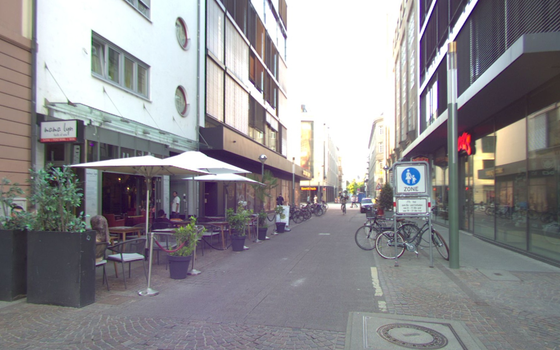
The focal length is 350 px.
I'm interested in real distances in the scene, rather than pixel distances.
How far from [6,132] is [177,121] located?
7.62 meters

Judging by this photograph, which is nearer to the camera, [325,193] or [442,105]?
[442,105]

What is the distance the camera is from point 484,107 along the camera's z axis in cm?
1033

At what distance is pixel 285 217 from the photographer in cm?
1664

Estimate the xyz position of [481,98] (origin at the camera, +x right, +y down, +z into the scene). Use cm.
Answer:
(515, -190, 939)

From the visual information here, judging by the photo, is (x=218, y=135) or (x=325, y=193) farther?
(x=325, y=193)

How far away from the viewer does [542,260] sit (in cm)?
789

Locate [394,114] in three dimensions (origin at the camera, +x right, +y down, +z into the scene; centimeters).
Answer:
(1256, -647, 3999)

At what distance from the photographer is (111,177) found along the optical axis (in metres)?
17.1

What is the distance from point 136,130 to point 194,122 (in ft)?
14.8

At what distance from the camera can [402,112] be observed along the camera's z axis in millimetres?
34161

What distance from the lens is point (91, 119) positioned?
9.79 m

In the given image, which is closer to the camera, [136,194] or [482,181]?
[482,181]

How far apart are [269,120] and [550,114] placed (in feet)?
68.7

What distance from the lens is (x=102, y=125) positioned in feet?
33.4

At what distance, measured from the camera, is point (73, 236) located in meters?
4.66

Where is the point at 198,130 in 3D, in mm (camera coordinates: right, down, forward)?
(-3752, -1972, 16263)

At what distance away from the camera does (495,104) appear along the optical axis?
9949mm

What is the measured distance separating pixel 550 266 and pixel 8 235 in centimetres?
968

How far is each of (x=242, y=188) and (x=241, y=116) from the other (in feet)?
14.5

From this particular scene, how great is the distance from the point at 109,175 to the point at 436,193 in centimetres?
1505

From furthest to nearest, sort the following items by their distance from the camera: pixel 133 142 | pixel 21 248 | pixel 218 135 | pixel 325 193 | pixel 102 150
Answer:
pixel 325 193
pixel 218 135
pixel 133 142
pixel 102 150
pixel 21 248

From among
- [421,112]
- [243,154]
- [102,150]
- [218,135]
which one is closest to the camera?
[102,150]
